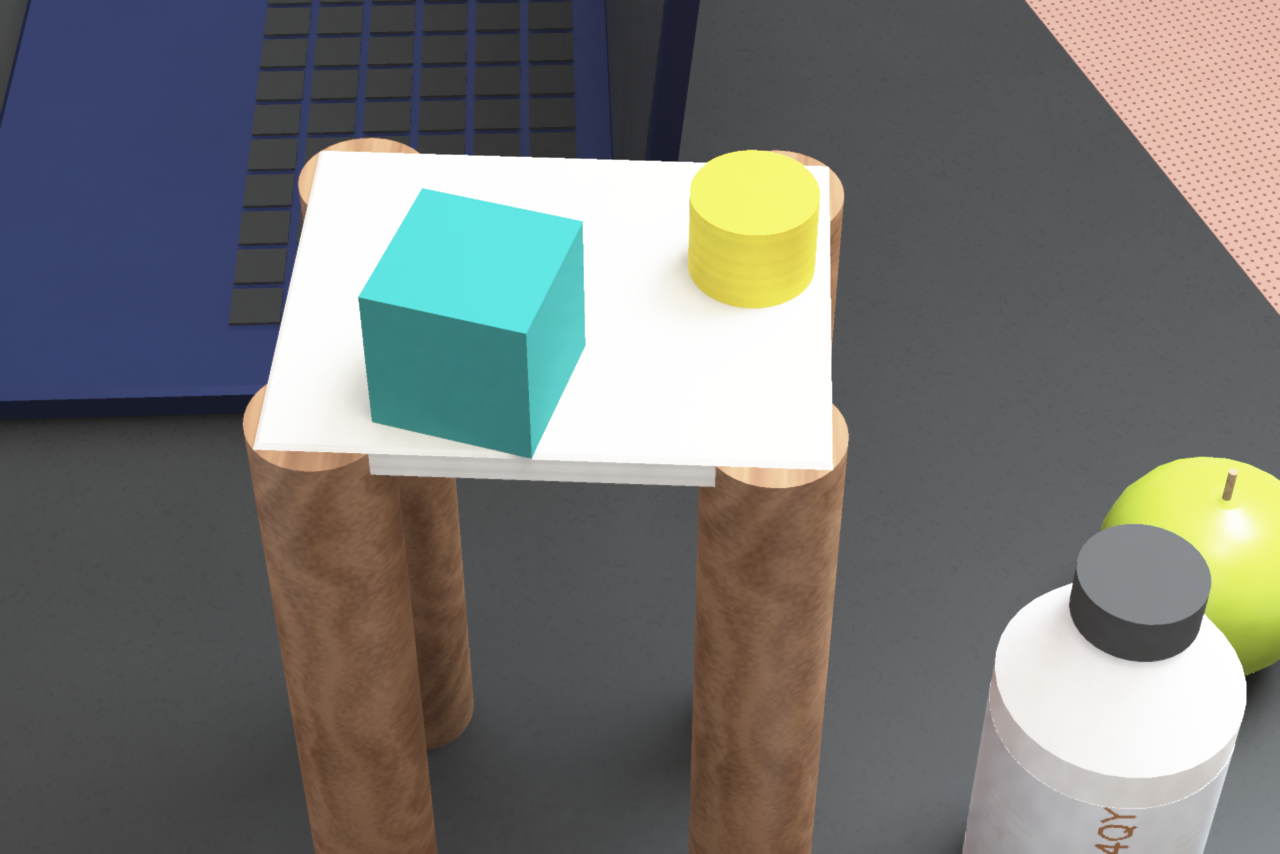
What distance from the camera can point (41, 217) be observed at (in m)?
0.785

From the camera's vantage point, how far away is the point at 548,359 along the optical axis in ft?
1.504

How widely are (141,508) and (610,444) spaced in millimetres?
284

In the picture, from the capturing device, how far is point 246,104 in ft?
2.715

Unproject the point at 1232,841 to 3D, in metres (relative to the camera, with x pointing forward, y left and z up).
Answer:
(0.627, -0.156, -0.109)

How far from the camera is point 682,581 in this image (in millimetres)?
690

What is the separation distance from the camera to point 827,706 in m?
0.658

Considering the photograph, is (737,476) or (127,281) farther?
(127,281)

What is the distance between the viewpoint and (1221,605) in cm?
62.7

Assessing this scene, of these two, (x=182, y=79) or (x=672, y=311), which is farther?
(x=182, y=79)

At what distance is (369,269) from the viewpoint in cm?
50.1

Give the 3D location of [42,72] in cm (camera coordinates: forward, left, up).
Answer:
(84.0, 21.1, 12.5)

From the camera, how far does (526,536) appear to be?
2.305 feet

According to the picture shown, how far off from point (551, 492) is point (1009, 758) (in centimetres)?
20.1

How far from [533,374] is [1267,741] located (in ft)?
0.962

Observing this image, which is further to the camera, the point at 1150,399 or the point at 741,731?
the point at 1150,399

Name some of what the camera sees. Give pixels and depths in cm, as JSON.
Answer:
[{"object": "bottle", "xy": [1109, 709], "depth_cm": 53.7}, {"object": "cap", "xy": [753, 229], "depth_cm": 47.9}]

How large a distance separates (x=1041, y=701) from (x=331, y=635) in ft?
0.541
